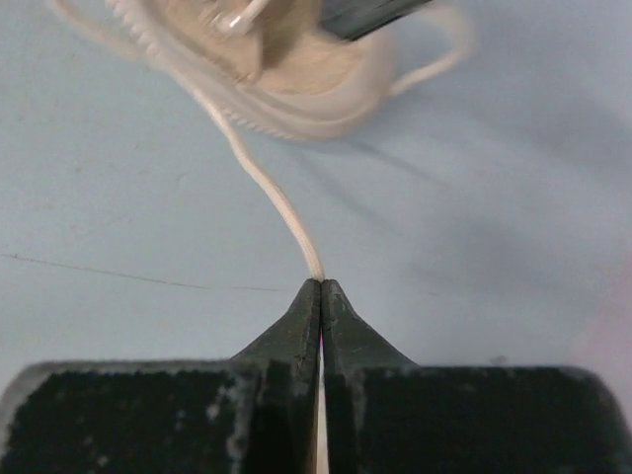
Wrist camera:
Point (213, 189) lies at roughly 25.6 cm from the camera.
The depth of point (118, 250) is 24.5 cm.
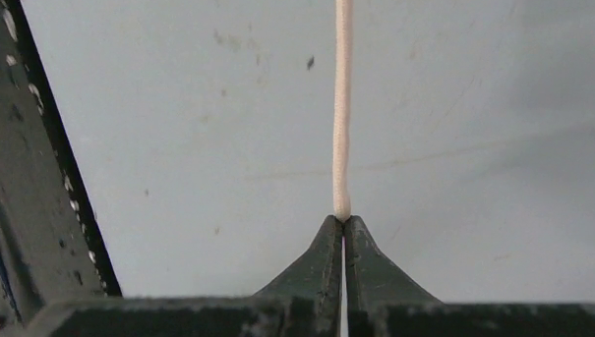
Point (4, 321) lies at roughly 28.8 cm from the camera.
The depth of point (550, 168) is 21.3 cm.
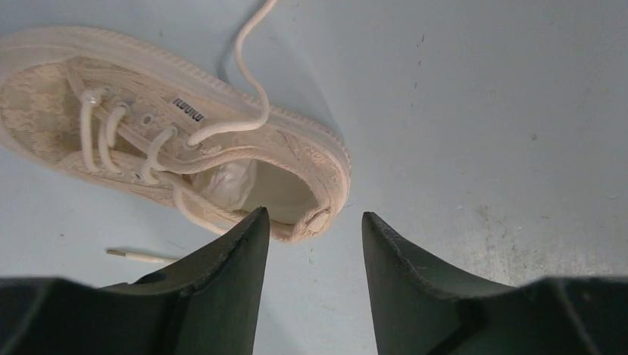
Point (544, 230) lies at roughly 28.4 cm from the camera.
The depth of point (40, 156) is 20.5 cm.
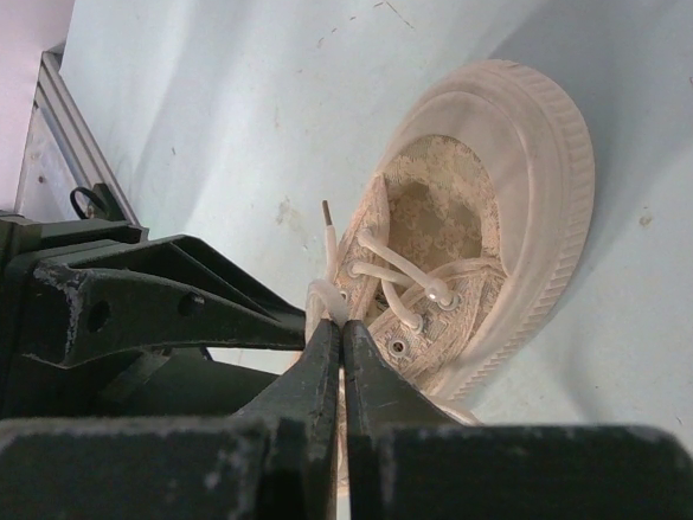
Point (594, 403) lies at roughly 22.9 cm from the camera.
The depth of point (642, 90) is 20.3 cm.
